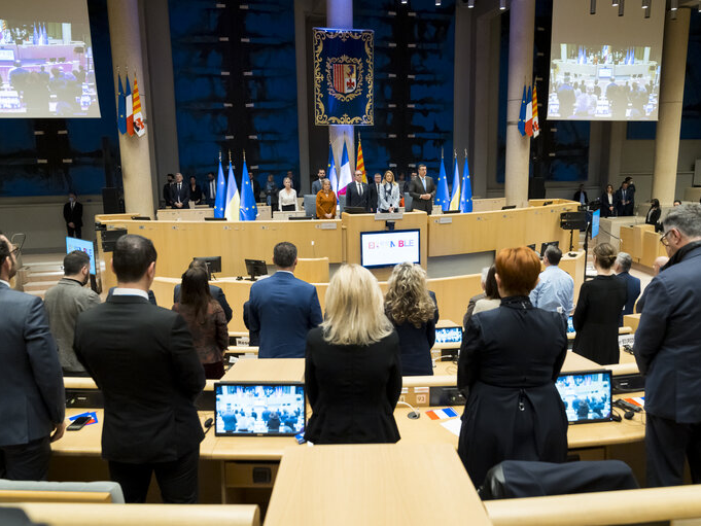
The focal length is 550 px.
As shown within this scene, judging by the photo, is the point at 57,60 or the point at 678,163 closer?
the point at 57,60

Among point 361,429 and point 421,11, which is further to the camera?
point 421,11

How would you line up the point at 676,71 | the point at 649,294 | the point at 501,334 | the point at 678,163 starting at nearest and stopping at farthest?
the point at 501,334 < the point at 649,294 < the point at 676,71 < the point at 678,163

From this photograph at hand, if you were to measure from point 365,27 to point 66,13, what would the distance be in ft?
25.5

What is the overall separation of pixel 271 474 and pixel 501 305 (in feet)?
4.59

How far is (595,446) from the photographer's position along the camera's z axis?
113 inches

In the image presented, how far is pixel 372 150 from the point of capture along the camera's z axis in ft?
52.8

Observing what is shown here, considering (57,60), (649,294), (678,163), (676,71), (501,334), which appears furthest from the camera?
(678,163)

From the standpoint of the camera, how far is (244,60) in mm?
14784

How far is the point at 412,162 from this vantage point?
16.4 m

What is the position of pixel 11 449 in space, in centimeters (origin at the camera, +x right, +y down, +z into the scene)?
(-149, 82, 243)

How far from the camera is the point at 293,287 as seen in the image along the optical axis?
12.4 ft

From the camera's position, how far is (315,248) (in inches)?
336

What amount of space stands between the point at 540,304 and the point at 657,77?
11.9 m

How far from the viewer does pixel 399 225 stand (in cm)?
840

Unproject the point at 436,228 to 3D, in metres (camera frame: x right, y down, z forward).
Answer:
(1.36, -0.55, 8.71)

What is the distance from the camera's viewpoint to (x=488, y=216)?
9226mm

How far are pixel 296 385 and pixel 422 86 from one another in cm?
1473

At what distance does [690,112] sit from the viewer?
57.4 feet

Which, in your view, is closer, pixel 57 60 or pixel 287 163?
pixel 57 60

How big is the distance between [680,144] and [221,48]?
14451 mm

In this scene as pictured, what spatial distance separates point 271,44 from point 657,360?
46.8 feet

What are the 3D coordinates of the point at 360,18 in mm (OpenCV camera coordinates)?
(288, -6852, 15460)
